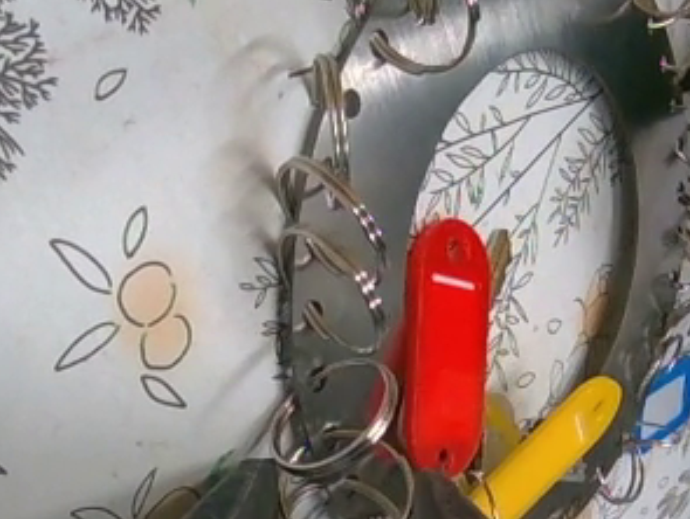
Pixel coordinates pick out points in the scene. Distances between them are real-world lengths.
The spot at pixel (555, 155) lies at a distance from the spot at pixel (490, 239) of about 1.1 inches.
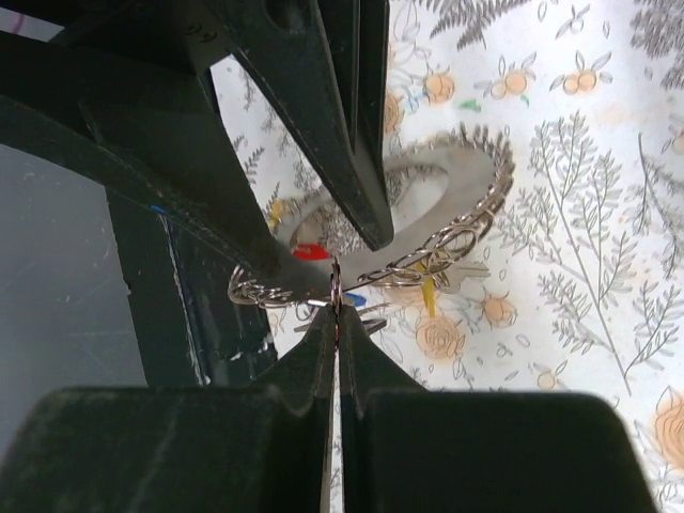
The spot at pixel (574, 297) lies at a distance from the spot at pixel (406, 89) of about 6.3 inches.
